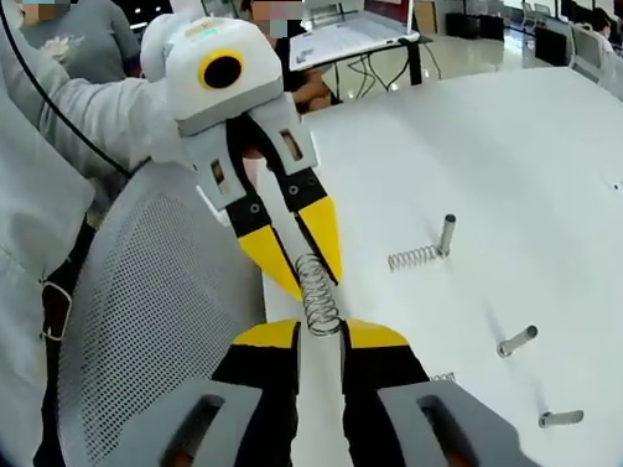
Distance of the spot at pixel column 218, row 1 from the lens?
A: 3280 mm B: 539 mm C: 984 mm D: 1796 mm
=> A
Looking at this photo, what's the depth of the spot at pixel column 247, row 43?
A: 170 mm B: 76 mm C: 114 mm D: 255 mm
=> C
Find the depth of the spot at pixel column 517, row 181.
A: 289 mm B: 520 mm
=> A
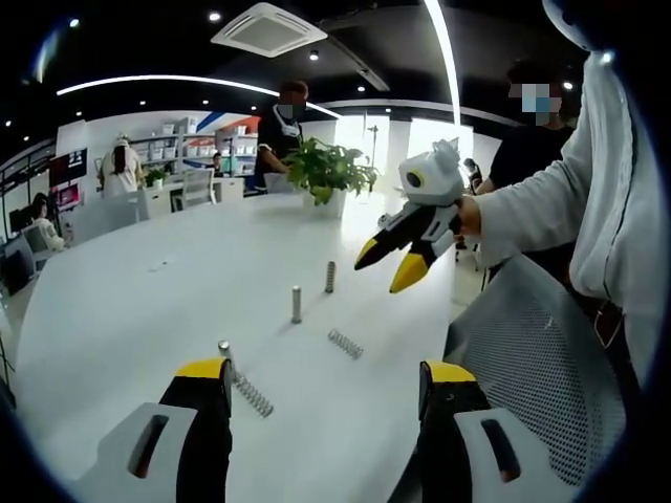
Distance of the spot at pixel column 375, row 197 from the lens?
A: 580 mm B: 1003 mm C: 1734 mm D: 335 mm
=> C
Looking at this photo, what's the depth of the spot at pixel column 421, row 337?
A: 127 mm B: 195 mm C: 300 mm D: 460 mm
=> C
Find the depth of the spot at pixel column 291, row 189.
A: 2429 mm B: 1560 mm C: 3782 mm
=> B
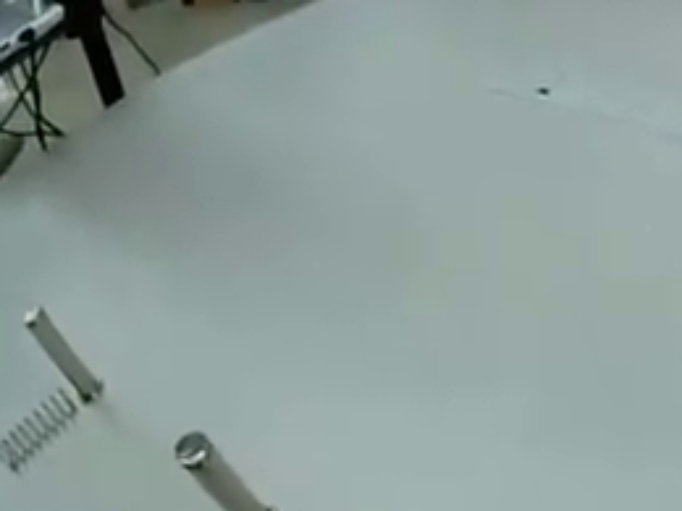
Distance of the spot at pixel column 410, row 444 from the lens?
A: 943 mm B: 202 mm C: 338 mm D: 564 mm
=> B
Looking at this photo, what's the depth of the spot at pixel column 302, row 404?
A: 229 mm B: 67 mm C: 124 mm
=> A
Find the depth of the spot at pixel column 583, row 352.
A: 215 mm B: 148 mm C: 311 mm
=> A
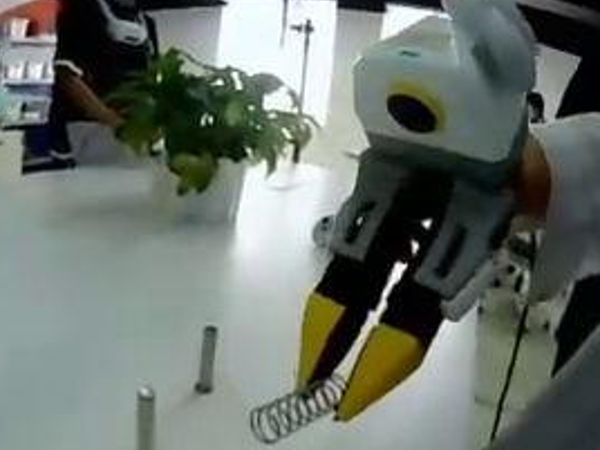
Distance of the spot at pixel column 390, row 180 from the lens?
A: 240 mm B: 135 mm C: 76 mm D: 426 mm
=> A
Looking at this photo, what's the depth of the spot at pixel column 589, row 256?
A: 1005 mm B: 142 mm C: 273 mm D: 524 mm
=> C
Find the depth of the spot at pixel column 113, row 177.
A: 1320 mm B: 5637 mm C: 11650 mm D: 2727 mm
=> A
